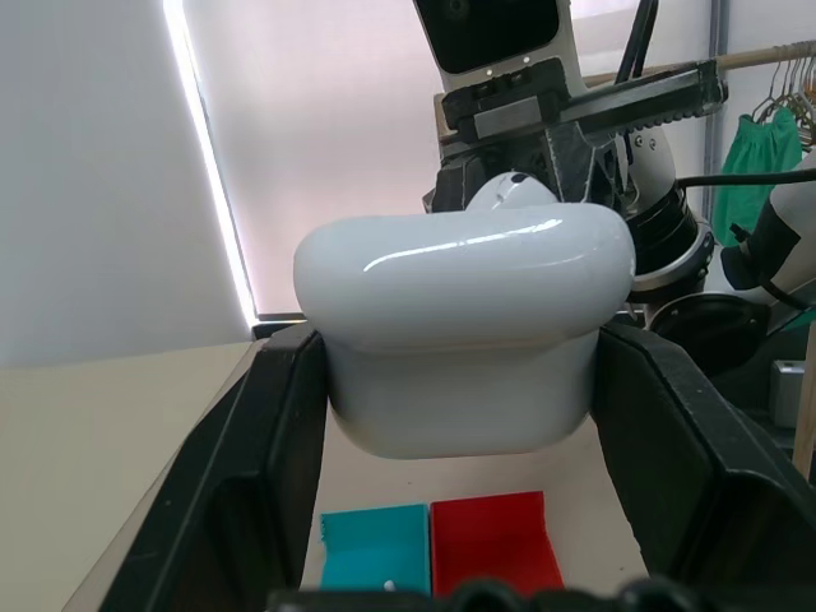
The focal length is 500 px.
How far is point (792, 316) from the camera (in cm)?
30.2
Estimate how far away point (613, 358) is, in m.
0.087
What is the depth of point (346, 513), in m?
0.307
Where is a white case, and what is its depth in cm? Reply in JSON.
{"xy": [464, 319], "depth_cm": 7.6}
